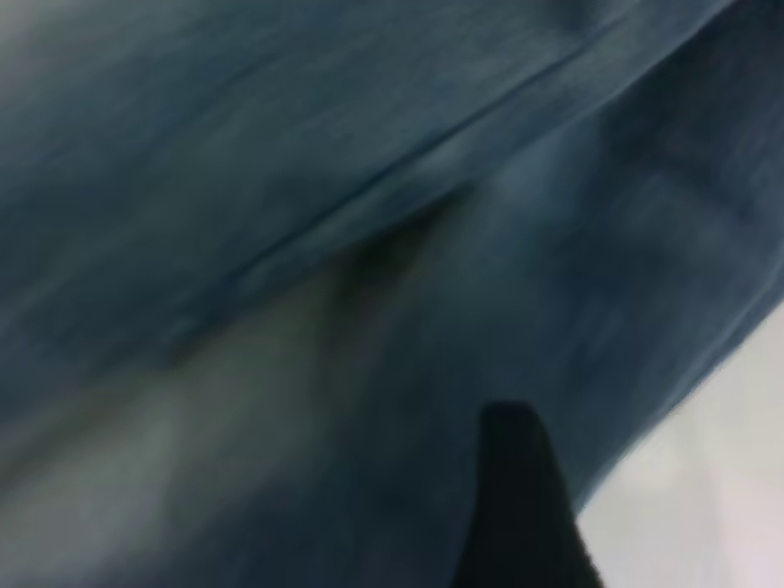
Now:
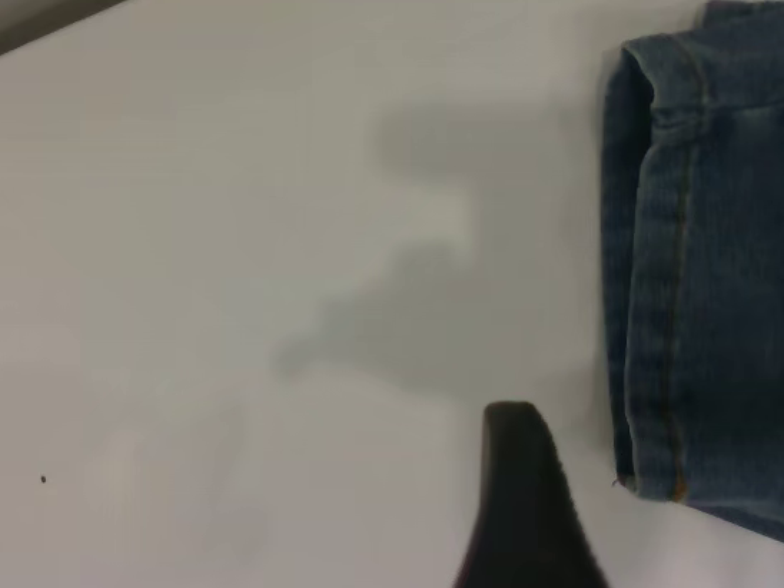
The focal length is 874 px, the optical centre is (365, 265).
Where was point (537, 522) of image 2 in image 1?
on the gripper
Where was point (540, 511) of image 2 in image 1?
on the gripper
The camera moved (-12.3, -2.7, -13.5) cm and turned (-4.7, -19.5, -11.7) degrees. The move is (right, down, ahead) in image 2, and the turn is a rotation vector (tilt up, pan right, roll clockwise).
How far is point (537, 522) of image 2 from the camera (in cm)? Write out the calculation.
In image 1: it moves with the camera, so can't triangulate
Depth: about 9.3 cm
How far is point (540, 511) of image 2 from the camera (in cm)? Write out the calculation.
In image 1: it moves with the camera, so can't triangulate
Depth: about 9.6 cm
